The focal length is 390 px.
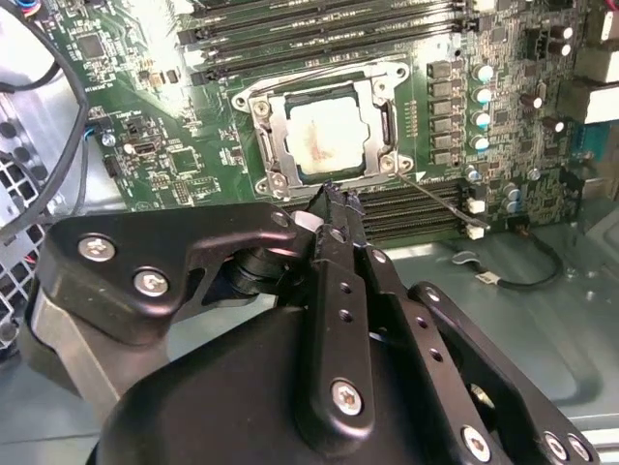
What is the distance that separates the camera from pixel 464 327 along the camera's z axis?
0.347 feet

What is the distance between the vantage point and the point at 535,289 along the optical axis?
0.732ft

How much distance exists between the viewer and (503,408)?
0.290ft

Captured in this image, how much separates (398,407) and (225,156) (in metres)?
0.20

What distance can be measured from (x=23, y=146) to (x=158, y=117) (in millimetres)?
104

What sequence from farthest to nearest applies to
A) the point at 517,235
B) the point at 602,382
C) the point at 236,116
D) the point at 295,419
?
the point at 517,235
the point at 236,116
the point at 602,382
the point at 295,419

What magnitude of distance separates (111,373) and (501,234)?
268 mm

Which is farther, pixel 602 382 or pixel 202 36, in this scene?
pixel 202 36

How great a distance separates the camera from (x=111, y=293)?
6.4 centimetres

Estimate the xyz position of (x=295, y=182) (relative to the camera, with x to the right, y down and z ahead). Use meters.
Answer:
(-0.008, -0.031, 0.245)

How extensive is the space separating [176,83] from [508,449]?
0.23 metres

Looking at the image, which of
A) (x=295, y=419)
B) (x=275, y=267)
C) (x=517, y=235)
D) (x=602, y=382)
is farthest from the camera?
(x=517, y=235)

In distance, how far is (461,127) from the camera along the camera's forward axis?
0.23 meters

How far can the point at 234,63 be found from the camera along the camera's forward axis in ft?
0.70

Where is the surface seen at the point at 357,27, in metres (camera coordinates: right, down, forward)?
(0.027, -0.108, 0.204)

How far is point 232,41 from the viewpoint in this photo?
20.7 centimetres

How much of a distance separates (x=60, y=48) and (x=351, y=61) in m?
0.16

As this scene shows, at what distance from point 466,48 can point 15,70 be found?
0.27 metres

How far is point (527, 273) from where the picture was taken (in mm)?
234

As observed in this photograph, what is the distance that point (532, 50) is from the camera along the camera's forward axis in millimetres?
205

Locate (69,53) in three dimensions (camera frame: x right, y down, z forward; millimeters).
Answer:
(-134, -100, 213)

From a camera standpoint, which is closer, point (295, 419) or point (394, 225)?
point (295, 419)

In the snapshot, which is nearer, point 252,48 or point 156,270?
point 156,270
